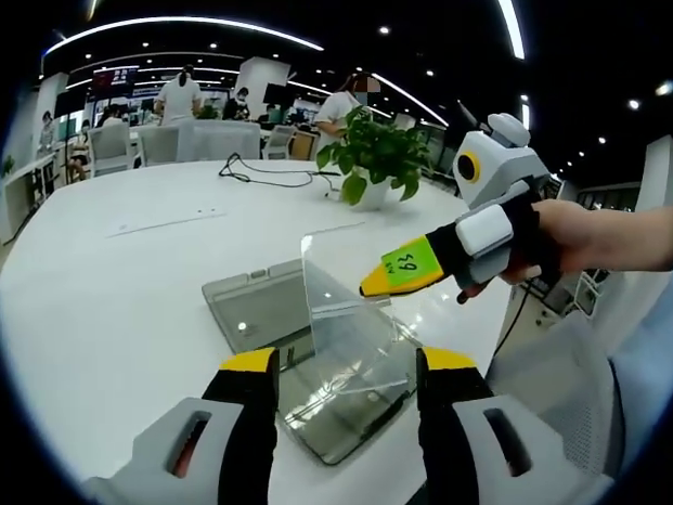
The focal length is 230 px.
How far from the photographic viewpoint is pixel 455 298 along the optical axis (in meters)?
0.393

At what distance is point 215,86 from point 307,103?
2.524 metres

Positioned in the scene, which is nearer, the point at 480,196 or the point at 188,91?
the point at 480,196

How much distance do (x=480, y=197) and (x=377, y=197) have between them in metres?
0.547

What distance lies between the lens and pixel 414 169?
58.6 cm

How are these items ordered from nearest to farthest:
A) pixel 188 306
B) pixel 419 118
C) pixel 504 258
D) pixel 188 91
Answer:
1. pixel 504 258
2. pixel 188 306
3. pixel 188 91
4. pixel 419 118

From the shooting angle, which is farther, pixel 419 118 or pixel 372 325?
pixel 419 118

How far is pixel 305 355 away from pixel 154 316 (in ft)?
0.636

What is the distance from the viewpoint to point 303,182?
2.673 ft

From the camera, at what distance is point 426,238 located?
0.122m

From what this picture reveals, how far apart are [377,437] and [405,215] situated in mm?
709

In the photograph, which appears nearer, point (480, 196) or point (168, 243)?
point (480, 196)

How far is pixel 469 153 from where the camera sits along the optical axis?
0.151 metres

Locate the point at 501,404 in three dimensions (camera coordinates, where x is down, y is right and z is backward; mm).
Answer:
(51, 54, -48)

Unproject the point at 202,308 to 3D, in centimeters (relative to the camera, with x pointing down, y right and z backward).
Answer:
(7.0, -16.9, -24.6)

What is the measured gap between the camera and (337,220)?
0.581m

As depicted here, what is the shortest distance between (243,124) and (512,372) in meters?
1.353

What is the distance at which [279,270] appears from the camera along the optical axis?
1.012 ft

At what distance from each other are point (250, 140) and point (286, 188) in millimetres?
565

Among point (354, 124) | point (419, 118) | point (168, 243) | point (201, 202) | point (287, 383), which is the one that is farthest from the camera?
point (419, 118)

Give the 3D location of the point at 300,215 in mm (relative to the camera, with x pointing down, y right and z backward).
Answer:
(-92, -89, -557)

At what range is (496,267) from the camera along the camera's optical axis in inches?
4.57

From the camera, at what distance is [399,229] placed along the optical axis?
631 millimetres
